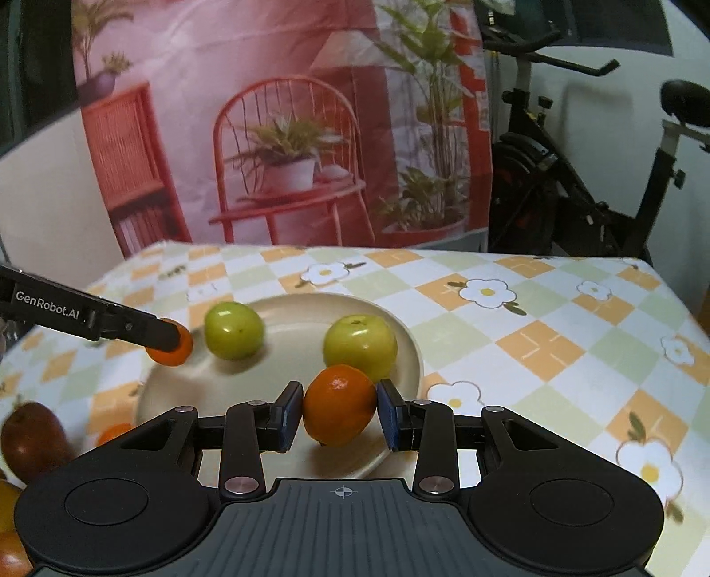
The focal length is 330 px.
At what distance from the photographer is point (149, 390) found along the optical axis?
0.209m

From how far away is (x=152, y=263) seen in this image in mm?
520

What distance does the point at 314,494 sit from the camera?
0.055 metres

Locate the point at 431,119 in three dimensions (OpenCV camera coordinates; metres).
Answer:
(0.287, -0.603, 0.892)

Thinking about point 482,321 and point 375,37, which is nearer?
point 482,321

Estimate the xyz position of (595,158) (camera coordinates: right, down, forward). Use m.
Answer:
(0.968, -0.575, 0.874)

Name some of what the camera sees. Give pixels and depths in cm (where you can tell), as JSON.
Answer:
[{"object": "red apple", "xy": [31, 437]}, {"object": "printed backdrop", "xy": [289, 133], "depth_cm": 79.4}, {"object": "larger orange", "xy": [340, 411], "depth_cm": 13.2}]

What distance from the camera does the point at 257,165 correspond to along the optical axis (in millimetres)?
810

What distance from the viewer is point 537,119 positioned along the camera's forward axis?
2.773ft

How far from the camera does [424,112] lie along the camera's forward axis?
875 mm

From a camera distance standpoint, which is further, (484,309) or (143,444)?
(484,309)

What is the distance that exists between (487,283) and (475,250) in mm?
987

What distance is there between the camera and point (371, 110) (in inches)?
32.66

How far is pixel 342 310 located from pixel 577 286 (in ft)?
0.802

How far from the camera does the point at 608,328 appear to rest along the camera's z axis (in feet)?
0.710

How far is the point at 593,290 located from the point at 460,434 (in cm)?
29.7

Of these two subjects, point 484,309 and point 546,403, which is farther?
point 484,309

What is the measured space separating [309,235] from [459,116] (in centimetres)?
64.5
